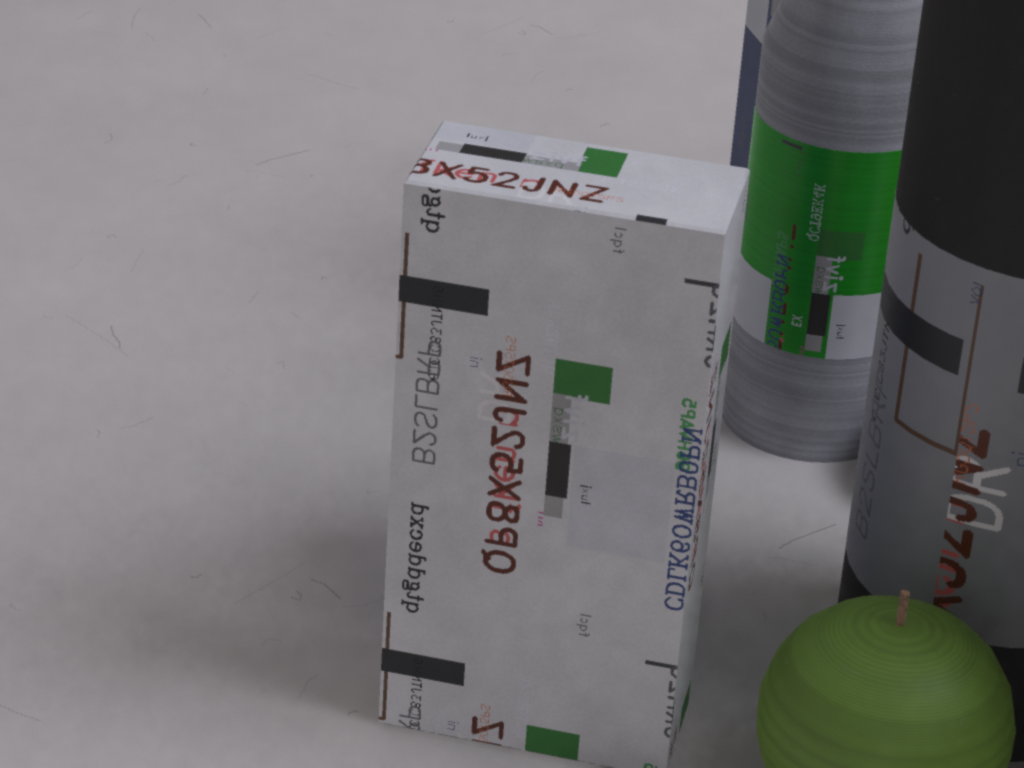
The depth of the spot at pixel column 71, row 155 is 113.7 cm.
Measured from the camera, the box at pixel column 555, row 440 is 77.1 cm away.
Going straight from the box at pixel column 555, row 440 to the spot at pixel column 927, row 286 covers 10.8 cm.
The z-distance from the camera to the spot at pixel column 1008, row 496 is 78.9 cm.
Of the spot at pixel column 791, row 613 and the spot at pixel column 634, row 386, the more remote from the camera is the spot at pixel column 791, row 613.
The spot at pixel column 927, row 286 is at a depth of 77.8 cm.
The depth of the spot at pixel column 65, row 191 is 110.9 cm.
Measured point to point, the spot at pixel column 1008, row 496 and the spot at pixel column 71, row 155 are 48.0 cm apart.
